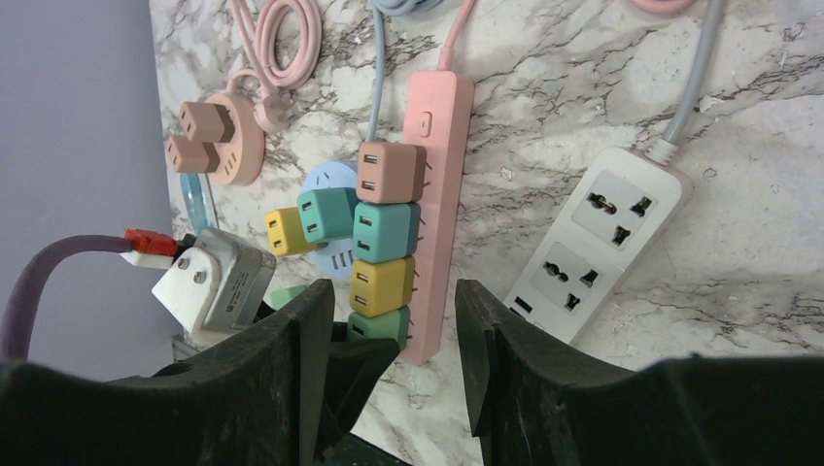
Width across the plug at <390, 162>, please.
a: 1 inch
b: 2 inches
b
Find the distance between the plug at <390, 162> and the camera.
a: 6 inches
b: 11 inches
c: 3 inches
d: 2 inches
b
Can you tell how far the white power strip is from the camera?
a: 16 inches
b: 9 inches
b
